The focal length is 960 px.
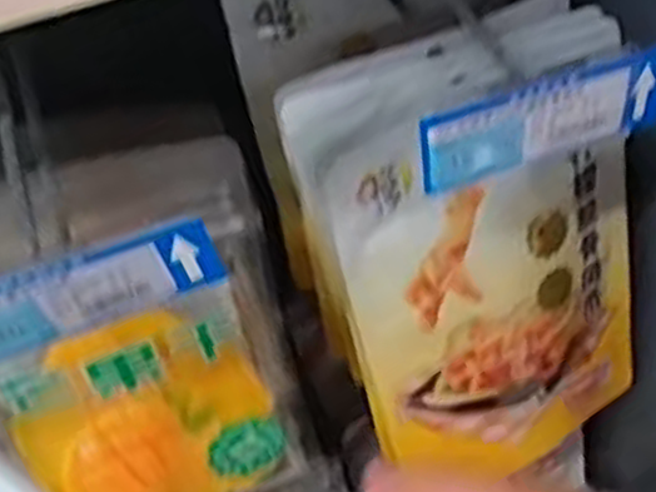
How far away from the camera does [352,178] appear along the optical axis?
1.372 ft

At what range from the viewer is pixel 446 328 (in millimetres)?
468

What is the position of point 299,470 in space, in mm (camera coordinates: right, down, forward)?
(-16, 129, 552)

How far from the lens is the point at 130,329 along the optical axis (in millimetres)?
458

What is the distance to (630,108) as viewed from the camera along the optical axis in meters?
0.37

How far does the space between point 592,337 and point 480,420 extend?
0.272 feet

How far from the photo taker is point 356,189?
1.375ft

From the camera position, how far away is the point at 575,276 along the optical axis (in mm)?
490

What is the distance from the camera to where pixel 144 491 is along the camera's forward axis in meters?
0.51

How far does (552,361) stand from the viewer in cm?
51.1

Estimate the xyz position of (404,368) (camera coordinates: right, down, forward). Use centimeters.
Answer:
(3.9, 6.1, 47.8)

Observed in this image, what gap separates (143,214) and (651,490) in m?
0.41

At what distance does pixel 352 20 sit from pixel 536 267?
0.560 ft

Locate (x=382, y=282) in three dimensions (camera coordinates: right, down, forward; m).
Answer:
(0.026, 0.017, 0.445)

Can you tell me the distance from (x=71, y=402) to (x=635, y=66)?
29.7 cm

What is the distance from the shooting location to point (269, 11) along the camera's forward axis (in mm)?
536

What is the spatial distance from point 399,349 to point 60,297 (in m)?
0.18

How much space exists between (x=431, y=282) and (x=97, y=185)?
15.8 cm
